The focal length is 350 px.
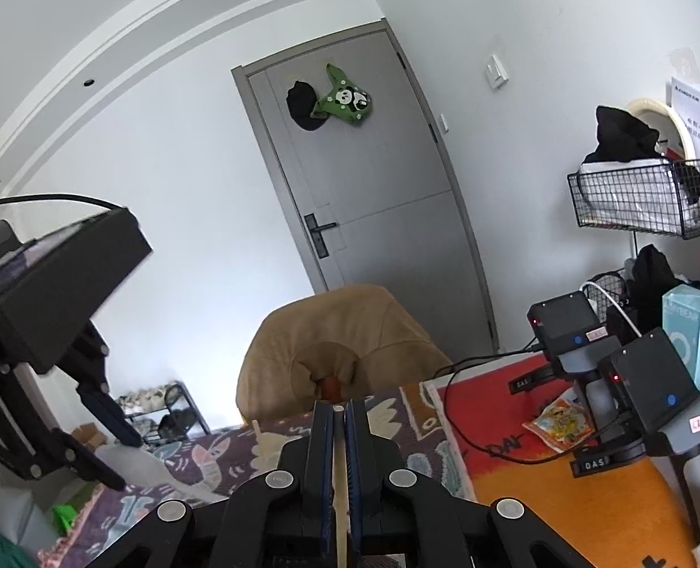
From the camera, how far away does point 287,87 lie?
5.144ft

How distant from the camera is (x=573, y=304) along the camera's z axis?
37.4cm

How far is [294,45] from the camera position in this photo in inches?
59.59

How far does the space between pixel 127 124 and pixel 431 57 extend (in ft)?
5.516

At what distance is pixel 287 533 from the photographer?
0.183 ft

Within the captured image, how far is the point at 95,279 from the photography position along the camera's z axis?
11.6cm

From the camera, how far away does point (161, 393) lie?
1737 millimetres

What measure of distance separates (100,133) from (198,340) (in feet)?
4.840

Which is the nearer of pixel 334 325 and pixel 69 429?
pixel 334 325

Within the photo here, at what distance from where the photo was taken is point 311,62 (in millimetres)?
1535

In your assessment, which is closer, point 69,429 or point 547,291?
point 547,291

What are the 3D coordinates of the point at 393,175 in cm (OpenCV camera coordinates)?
(21.4, -54.1, 165.9)

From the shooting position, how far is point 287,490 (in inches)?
2.56

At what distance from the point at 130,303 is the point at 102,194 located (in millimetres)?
715

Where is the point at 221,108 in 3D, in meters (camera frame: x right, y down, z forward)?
(-0.662, -0.955, 1.595)

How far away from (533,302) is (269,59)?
169.8 centimetres

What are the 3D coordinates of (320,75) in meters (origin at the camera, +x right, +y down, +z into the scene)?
(-0.136, -1.075, 1.554)

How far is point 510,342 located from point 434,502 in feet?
5.594

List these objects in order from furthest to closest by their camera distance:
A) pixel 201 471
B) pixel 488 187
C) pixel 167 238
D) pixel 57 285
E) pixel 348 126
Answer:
pixel 167 238 > pixel 348 126 > pixel 488 187 > pixel 201 471 > pixel 57 285

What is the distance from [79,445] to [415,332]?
607mm

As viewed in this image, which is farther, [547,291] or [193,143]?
[193,143]

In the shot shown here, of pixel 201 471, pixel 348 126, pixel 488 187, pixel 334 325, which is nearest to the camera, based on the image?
pixel 201 471

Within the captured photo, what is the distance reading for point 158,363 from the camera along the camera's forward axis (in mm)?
1906
